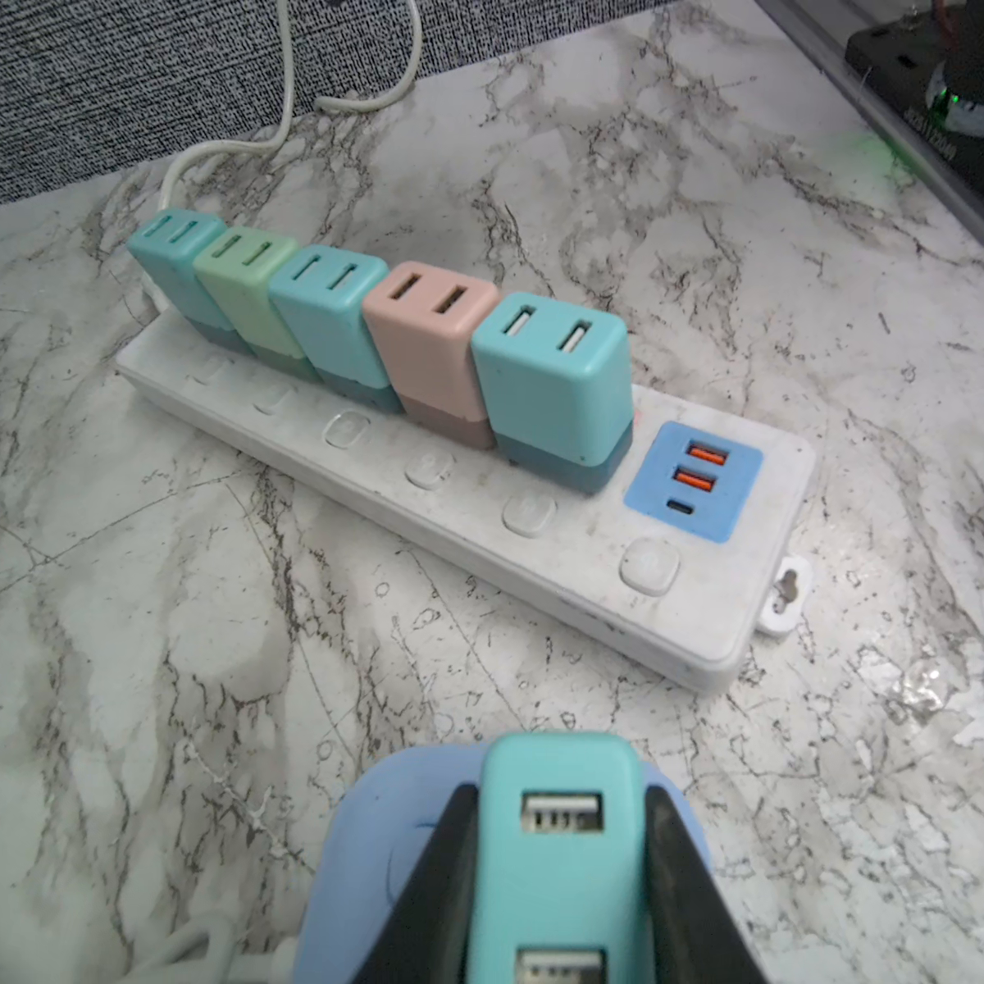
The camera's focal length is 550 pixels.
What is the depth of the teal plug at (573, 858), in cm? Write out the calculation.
Physical size ≈ 2.2 cm
Endpoints: (477, 858), (644, 858)
Size in the image = 644 - 477 = 167 px
Depth = focal length · physical size / size in the image = 550 · 2.2 / 167 = 7.2 cm
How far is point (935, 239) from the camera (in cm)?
24.4
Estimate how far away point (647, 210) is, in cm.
28.6
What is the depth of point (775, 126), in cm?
30.6
